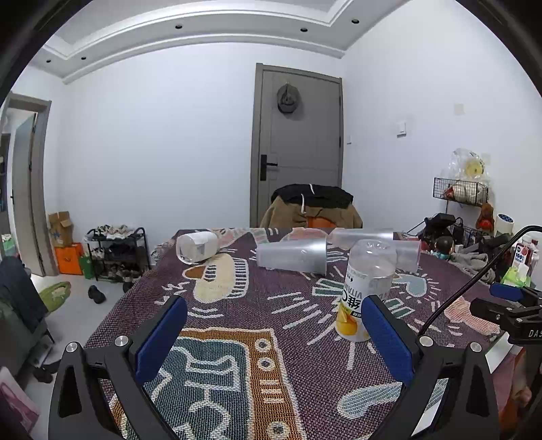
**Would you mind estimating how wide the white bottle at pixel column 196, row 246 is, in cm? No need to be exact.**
Maybe 7 centimeters.

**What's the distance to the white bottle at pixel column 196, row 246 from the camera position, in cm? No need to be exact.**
Roughly 44 centimeters from the viewpoint.

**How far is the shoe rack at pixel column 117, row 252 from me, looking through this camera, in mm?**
1525 millimeters or so.

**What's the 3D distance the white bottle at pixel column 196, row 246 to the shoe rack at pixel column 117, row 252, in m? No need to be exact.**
Estimated: 1.67 meters.

